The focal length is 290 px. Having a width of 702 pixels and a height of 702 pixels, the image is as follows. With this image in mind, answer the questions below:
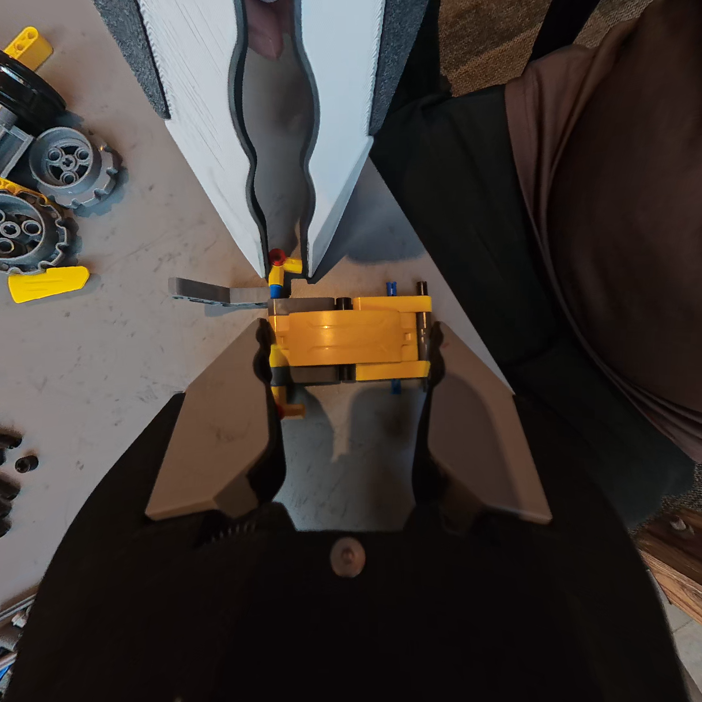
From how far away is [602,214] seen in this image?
199mm

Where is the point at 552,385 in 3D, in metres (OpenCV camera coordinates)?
(0.175, 0.030, 0.255)

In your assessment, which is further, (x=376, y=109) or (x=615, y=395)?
(x=615, y=395)

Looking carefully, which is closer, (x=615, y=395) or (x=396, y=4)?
(x=396, y=4)

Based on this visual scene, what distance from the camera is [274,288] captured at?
0.461 ft

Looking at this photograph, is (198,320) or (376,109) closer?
(376,109)

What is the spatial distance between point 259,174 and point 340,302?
84mm

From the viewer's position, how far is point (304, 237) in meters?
0.13

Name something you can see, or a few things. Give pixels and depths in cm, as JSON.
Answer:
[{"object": "connector", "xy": [285, 265], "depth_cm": 14.3}, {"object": "yellow panel", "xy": [47, 283], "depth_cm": 14.5}, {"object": "orange-yellow brick assembly", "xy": [341, 336], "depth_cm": 13.1}]

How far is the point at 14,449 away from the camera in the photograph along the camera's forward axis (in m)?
0.15

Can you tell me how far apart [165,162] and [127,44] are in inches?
3.32

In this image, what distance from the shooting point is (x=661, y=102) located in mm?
168

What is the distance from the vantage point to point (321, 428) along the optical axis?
5.87 inches

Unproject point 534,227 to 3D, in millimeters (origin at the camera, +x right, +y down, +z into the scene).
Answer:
(149, -100, 239)

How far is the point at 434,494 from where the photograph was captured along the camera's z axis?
2.83 inches

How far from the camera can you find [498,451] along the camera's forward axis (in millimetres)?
72

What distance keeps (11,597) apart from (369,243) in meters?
0.25

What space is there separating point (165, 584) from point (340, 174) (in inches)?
4.92
